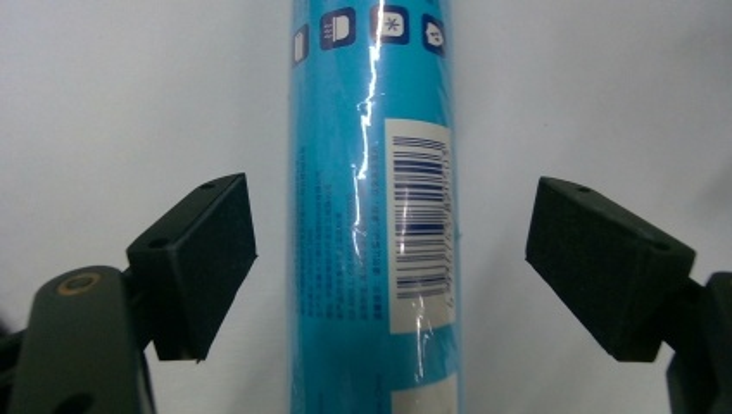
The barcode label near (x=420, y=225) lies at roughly 104 millimeters from the camera.
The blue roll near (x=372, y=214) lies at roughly 102 millimeters from the camera.
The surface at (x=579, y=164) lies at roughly 162 millimeters from the camera.
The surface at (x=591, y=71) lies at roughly 165 millimeters from the camera.
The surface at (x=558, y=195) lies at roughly 94 millimeters from the camera.
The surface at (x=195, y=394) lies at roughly 157 millimeters from the camera.
